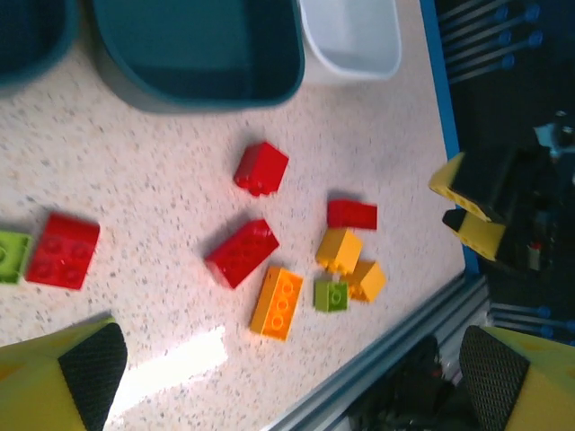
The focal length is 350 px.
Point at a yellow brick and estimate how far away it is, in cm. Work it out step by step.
Pixel: (340, 247)
Edge pixels: (322, 243), (358, 258)
Size in pixels = √((358 − 322)² + (258 − 243)²) = 39 px
True size ≈ 4.3 cm
Depth = focal length × true size ÷ size in pixels = 350 × 4.3 ÷ 39 = 38.6 cm
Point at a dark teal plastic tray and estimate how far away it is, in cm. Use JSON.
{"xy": [172, 56], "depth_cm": 29.3}
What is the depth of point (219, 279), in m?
0.303
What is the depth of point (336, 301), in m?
0.377
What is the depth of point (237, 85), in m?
0.331
